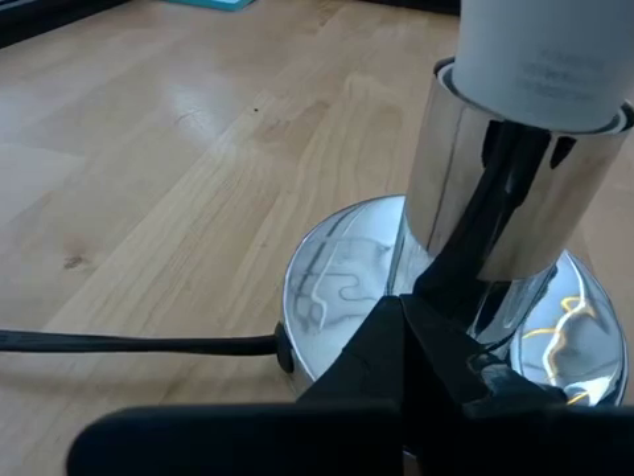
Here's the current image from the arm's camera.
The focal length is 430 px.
In this picture, how far from the camera is point (329, 177)? Reply in plain English.
Roughly 0.196 meters from the viewpoint.
is the shiny silver socket at (517, 198) further away than 0.04 meters from cam
(Y/N)
Y.
Camera distance of point (571, 356)? Reply in plain English.
Roughly 0.103 meters from the viewpoint.
